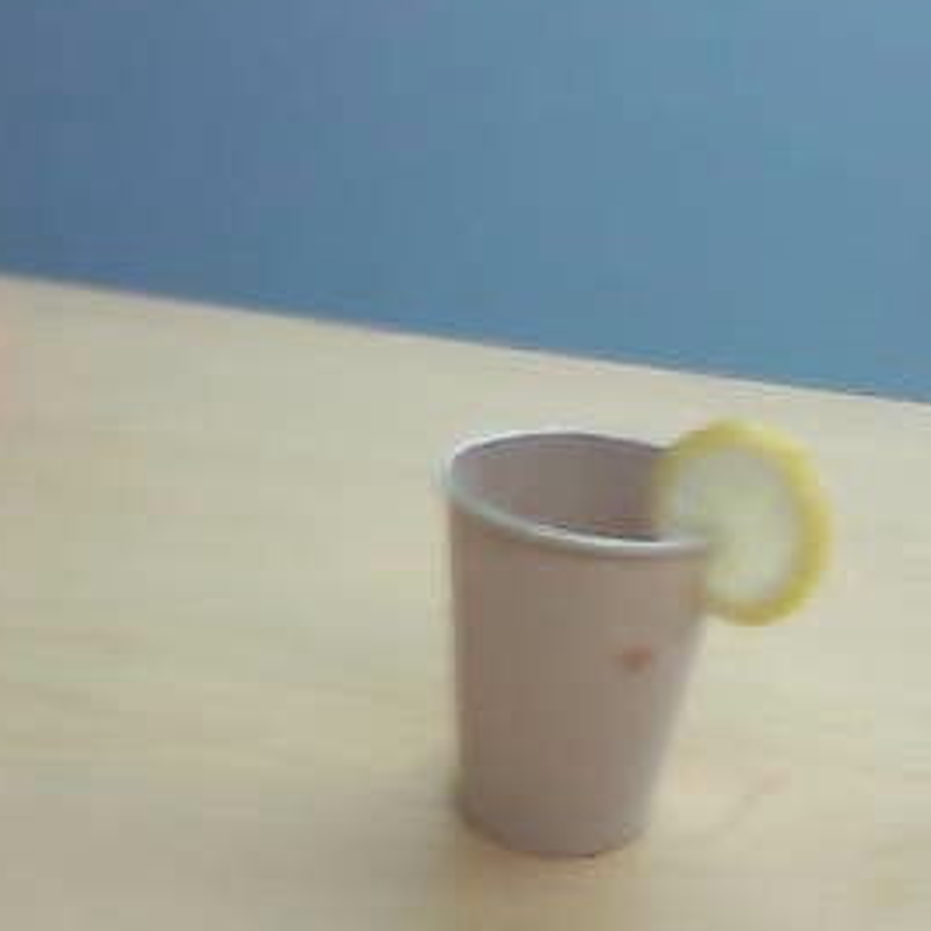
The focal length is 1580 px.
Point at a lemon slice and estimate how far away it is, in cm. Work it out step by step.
Position in the image: (729, 488)
Edge pixels: (694, 433), (800, 598)
Span in pixels = √((800 - 694)² + (598 - 433)²) = 196 px
Real span ≈ 4.5 cm
Distance = focal length · real span / span in pixels = 1580 · 4.5 / 196 = 36.3 cm
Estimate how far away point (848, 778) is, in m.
0.46
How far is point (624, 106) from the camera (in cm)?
75.9
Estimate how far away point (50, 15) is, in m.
0.74
